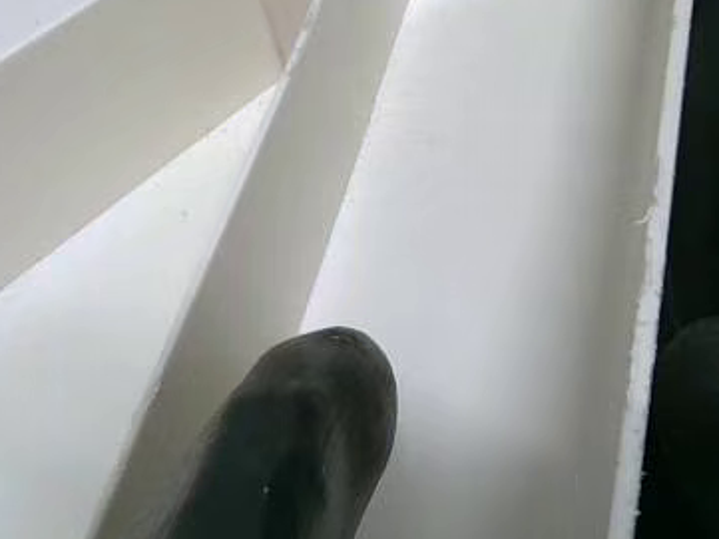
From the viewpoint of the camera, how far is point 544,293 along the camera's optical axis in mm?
141

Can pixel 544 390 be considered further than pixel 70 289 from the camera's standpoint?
No

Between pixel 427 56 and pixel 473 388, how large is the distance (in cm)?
8.4

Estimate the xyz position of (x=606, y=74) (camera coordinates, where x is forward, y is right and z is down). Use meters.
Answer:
(0.168, 0.053, -0.041)

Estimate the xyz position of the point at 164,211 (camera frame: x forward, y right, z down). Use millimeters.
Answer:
(177, -40, -12)

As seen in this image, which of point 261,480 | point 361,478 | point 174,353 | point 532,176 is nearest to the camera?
point 261,480

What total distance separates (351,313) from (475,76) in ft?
0.21

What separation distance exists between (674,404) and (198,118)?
0.13 metres

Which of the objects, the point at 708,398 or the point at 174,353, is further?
the point at 174,353

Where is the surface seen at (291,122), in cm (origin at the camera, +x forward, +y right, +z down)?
(15.1, -1.2, -2.7)

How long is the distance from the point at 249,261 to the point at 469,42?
7.9 centimetres

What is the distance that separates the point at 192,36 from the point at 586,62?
83 millimetres

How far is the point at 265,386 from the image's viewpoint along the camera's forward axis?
3.10 inches

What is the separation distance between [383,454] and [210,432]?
0.04 m

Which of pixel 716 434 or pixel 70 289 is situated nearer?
pixel 716 434

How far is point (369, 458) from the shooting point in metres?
0.09

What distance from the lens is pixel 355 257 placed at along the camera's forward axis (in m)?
0.15

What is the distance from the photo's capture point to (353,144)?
16.9 cm

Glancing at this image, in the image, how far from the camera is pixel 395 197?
0.16 m

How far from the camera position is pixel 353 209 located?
0.16m

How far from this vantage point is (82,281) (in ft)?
0.56

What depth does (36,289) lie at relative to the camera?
0.561 ft

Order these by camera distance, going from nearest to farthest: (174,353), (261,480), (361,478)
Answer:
(261,480)
(361,478)
(174,353)
